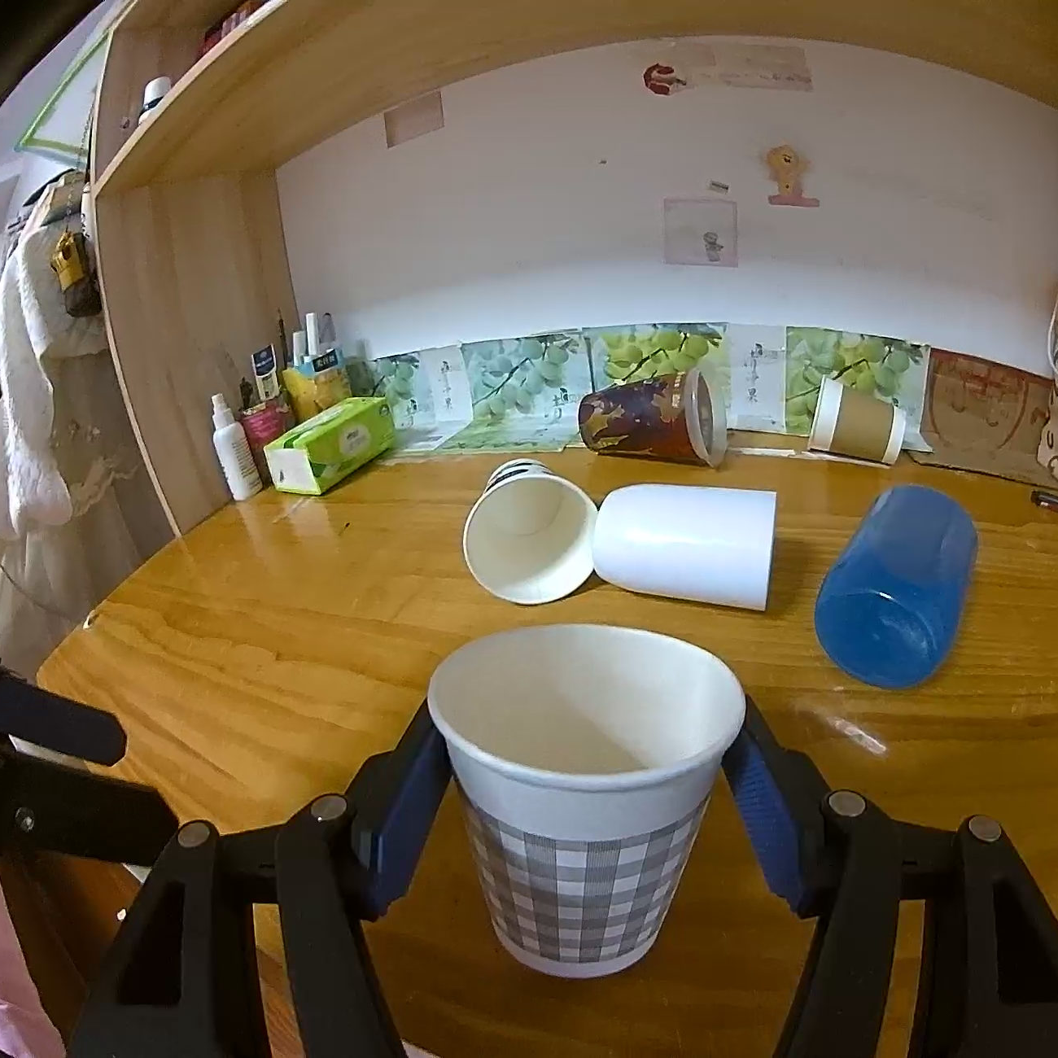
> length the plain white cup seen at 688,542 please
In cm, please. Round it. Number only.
9
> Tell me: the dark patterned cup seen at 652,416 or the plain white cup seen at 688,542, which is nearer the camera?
plain white cup
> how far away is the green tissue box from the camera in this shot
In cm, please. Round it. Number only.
44
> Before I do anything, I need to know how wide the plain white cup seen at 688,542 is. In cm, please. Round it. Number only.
6
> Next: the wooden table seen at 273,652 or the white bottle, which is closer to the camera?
wooden table
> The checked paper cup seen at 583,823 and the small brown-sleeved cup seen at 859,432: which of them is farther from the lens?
small brown-sleeved cup
